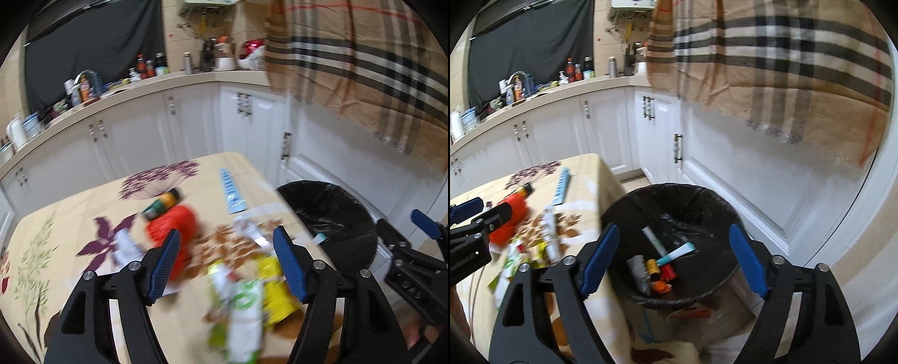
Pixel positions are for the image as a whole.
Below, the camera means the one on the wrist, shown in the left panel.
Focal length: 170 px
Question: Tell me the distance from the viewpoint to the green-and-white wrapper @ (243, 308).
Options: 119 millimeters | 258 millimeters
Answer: 119 millimeters

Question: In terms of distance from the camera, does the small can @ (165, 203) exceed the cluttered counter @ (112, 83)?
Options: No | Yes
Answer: No

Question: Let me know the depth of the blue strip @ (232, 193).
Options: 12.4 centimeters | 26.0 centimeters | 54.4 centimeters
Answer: 26.0 centimeters

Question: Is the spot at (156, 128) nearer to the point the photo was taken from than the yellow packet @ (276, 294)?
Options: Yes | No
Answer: No

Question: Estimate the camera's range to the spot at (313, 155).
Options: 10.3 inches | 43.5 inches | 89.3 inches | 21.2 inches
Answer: 21.2 inches

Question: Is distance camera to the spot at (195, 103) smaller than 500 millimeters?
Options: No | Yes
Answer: No

